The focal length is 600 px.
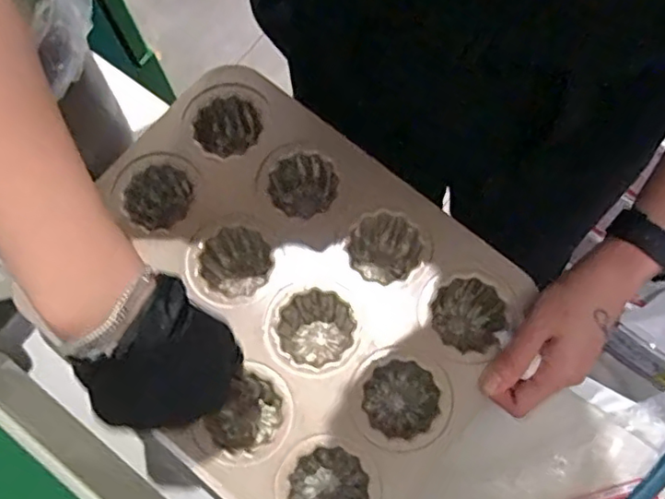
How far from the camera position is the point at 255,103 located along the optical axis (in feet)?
1.579

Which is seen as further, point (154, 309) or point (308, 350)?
point (308, 350)

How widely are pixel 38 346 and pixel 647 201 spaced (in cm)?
46.2

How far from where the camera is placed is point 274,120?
471 mm

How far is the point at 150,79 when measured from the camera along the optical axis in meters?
1.060

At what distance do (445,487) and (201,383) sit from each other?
0.619 ft

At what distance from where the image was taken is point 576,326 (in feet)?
1.275

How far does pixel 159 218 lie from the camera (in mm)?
498

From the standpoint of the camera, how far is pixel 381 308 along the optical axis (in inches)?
16.85

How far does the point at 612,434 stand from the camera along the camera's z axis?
439mm

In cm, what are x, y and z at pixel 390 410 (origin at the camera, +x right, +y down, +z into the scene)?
(4.5, 12.4, 44.8)

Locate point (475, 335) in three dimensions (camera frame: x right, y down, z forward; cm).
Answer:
(11.4, 6.8, 46.8)

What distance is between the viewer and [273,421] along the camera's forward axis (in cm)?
44.7

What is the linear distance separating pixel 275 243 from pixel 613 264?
0.772 ft

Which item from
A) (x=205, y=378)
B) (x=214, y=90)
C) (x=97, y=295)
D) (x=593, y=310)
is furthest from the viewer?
(x=214, y=90)

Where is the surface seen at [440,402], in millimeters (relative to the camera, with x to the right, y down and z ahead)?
(75, 107, 407)

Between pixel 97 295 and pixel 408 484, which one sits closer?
pixel 97 295

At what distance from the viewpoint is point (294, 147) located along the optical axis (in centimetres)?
46.5

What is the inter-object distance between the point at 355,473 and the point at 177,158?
27.6 cm

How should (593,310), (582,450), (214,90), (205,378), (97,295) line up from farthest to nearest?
1. (214,90)
2. (582,450)
3. (593,310)
4. (205,378)
5. (97,295)

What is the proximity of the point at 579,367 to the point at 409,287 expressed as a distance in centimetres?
12.8

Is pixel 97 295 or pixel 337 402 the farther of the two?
pixel 337 402

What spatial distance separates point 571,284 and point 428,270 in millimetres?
98
